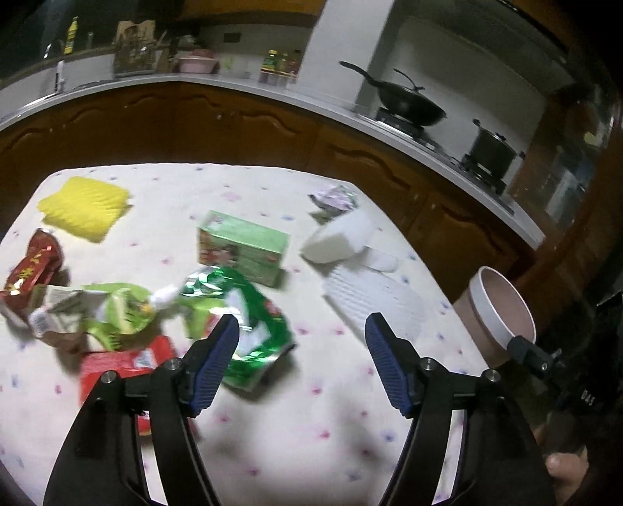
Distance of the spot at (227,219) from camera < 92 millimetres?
No
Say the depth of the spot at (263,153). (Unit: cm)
95.2 centimetres
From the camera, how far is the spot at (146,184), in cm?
30.8 centimetres
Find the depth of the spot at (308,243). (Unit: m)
0.277 metres
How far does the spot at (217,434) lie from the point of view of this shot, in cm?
12.7 centimetres
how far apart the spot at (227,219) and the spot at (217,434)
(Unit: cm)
19.1 centimetres
